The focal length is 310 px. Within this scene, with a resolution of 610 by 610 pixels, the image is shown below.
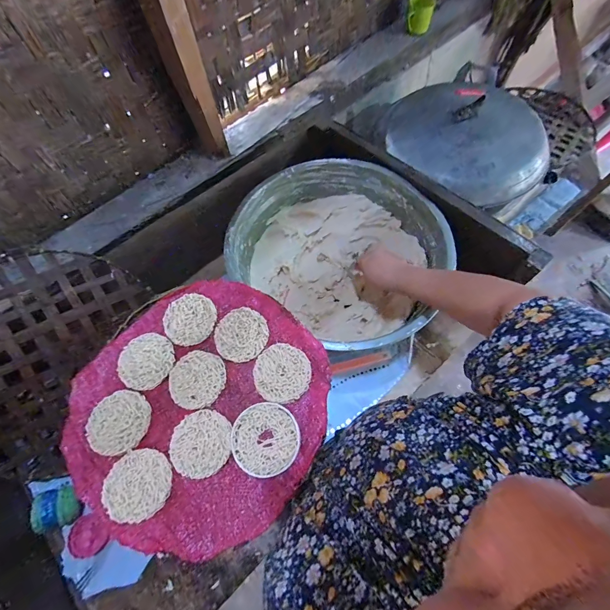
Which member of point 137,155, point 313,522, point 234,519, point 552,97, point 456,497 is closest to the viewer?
point 456,497

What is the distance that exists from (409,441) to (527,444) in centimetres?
9.8

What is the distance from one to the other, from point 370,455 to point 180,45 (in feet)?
2.27

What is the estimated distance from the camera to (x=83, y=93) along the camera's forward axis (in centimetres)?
55.9

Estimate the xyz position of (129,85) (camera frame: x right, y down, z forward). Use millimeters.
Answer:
(-335, -419, 599)

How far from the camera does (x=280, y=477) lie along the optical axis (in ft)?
1.27

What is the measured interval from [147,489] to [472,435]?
371 millimetres

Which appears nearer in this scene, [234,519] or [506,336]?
[506,336]

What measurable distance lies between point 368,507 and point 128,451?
313 millimetres

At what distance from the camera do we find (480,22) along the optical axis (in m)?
1.05

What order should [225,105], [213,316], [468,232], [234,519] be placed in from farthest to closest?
1. [225,105]
2. [468,232]
3. [213,316]
4. [234,519]

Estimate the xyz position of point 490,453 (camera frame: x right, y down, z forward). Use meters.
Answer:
(0.129, 0.103, 0.219)

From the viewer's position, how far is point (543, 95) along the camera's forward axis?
1.21m

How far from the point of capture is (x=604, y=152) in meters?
2.00

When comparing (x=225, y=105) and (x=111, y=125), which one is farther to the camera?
(x=225, y=105)

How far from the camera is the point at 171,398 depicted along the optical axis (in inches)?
17.06

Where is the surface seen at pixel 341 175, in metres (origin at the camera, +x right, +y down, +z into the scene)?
(0.080, -0.281, 0.684)

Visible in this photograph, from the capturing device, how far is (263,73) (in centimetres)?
81.8

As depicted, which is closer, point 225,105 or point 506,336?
point 506,336

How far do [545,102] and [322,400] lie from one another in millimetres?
1509

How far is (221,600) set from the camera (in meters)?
0.51

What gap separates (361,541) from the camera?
250mm

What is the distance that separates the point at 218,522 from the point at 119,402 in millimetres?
204
